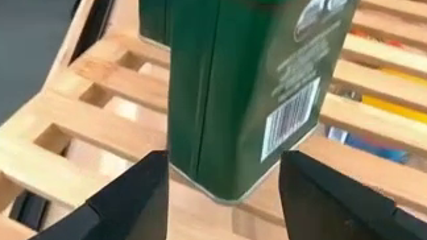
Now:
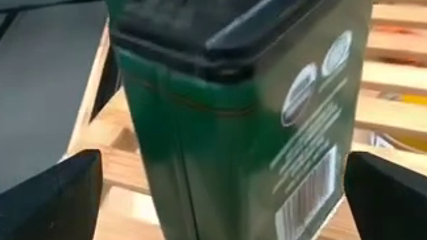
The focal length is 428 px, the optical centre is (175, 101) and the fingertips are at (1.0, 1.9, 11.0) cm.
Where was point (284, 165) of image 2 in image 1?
[284, 75]
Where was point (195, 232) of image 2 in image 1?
[203, 116]
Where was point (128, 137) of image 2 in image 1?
[131, 59]
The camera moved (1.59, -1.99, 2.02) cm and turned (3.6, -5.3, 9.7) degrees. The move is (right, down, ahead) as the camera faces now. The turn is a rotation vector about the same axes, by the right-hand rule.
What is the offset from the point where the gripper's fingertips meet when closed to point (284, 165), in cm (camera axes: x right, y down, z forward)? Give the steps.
Same point in image 1: (284, 75)
Lens distortion: small
Corrected for the turn = (284, 75) rotated by (-3.6, 5.3, -9.7) degrees = (323, 80)
Shift in y = 80 - 165 = -85 px
Pixels from centre = 80 - 101 = -21 px
Depth = (focal length * move down - pixels from centre * move ahead) / shift = (428 * (-1.99) - (-21) * 2.02) / (-85) = (-851.72 - (-42.42)) / (-85) = -809.3 / (-85) = 9.5 cm
Right of the camera = (x - centre x) * depth / focal length = (284 - 175) * 9.5 / 428 = 2.4 cm
Down from the camera = (y - centre y) * depth / focal length = (165 - 101) * 9.5 / 428 = 1.4 cm
From the fingertips = (right, down, depth) - fingertips = (2.4, 1.4, 9.5) - (1.0, 1.9, 11.0) = (1.4, -0.5, -1.5) cm
If I closed now, would that point be between the fingertips? yes
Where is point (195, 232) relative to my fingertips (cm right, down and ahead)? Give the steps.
Same point in image 1: (203, 116)
Lens distortion: small
Corrected for the turn = (203, 116) rotated by (-3.6, 5.3, -9.7) degrees = (248, 135)
Shift in y = 135 - 232 = -97 px
Pixels from centre = 135 - 101 = 34 px
Depth = (focal length * move down - pixels from centre * move ahead) / shift = (428 * (-1.99) - 34 * 2.02) / (-97) = (-851.72 - 68.68) / (-97) = -920.4 / (-97) = 9.5 cm
Right of the camera = (x - centre x) * depth / focal length = (195 - 175) * 9.5 / 428 = 0.4 cm
Down from the camera = (y - centre y) * depth / focal length = (232 - 101) * 9.5 / 428 = 2.9 cm
From the fingertips = (right, down, depth) - fingertips = (0.4, 2.9, 9.5) - (1.0, 1.9, 11.0) = (-0.6, 1.0, -1.5) cm
If I closed now, would that point be between the fingertips? yes
